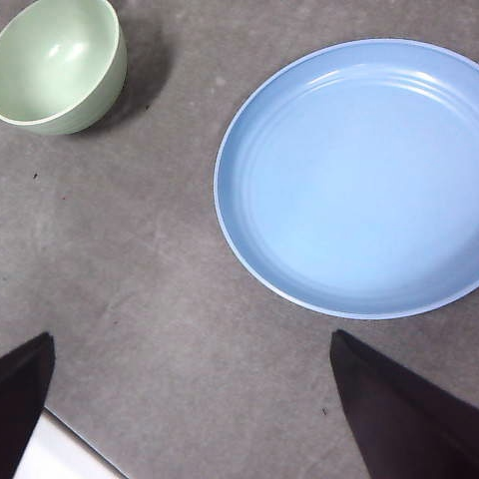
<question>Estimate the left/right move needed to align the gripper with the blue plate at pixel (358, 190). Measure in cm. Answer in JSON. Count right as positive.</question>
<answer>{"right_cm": 11.5}</answer>
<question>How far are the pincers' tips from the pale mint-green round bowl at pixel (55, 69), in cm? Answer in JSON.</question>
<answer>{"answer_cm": 39.5}</answer>
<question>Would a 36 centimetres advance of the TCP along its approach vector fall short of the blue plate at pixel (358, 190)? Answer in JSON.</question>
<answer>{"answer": false}</answer>
